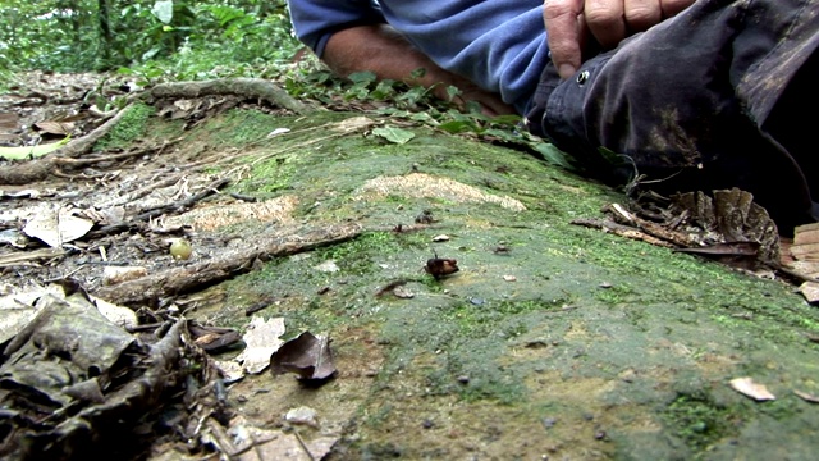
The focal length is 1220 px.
Distance of the dead leaf at pixel [58, 227] from the lens? Answer in cm. Number only.

134

How far is the tree root at pixel [222, 265] from me, looking through this camera? Answer in cm. Number only.

115

